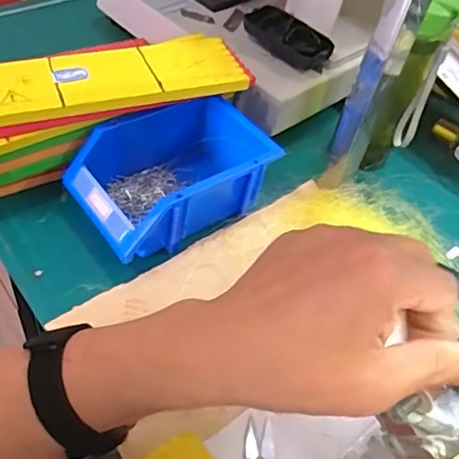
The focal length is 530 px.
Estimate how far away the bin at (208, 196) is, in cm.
53.4
